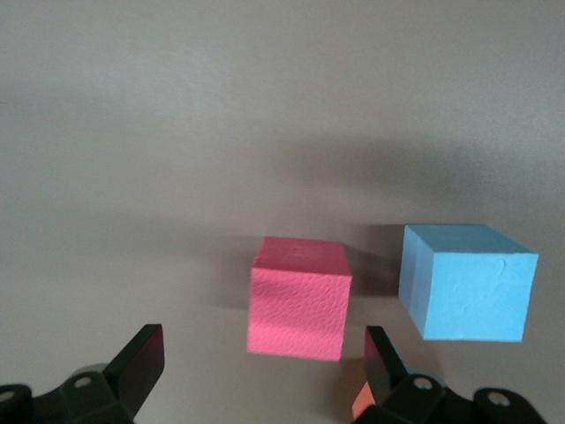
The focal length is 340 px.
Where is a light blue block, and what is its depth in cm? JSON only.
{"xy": [467, 283], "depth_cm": 20.5}
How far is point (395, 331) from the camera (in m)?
0.282
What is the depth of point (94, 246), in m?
0.271
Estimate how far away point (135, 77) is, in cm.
23.7
